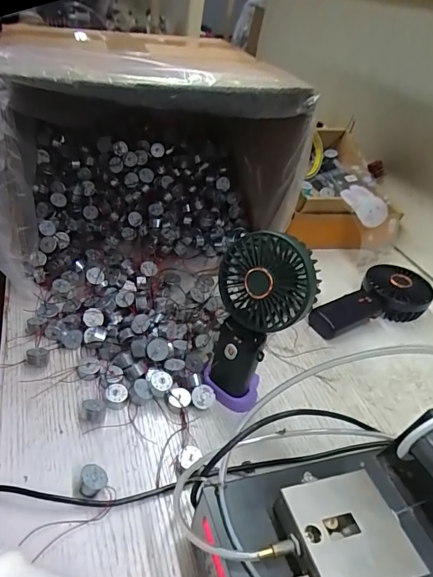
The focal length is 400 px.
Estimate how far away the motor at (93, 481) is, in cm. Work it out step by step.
Endpoints: (92, 463), (92, 498)
Real span ≈ 2.9 cm
Span in the image = 498 - 463 = 35 px
Depth = focal length × real span / span in the image = 400 × 2.9 / 35 = 33.1 cm
